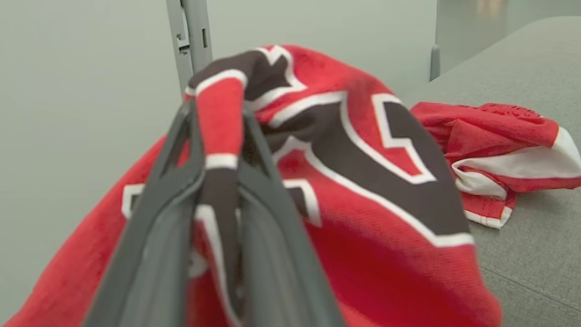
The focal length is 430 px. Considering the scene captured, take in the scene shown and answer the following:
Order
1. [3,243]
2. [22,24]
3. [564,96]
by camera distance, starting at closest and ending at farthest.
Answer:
1. [22,24]
2. [3,243]
3. [564,96]

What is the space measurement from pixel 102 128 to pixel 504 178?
19.98 inches

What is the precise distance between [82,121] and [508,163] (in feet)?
1.714

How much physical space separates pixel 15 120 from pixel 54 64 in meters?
0.091

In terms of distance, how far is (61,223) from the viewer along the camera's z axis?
2.005ft

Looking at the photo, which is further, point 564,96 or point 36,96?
point 564,96

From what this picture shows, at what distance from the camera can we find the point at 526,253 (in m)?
0.445

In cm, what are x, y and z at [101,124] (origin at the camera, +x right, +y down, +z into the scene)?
(-28.0, -5.4, 61.1)

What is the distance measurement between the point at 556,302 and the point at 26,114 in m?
0.595

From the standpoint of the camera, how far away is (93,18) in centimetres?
55.0

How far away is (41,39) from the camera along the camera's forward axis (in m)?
0.503

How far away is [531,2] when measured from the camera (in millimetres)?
2960

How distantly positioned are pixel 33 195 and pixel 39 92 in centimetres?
14.7

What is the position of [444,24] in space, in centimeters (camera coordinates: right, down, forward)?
(92.1, -83.9, 271.5)

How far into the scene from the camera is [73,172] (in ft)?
1.967

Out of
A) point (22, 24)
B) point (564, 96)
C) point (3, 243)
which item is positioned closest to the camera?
point (22, 24)

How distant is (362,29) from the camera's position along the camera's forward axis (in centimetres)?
106.8

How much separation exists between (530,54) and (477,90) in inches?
8.05

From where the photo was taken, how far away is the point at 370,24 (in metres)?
1.091

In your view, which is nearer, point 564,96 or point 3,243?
point 3,243

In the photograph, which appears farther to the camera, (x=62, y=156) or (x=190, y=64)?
(x=190, y=64)

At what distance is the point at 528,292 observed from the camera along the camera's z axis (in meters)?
0.428

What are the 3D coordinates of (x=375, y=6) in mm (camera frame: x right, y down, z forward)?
(211, -387, 1083)
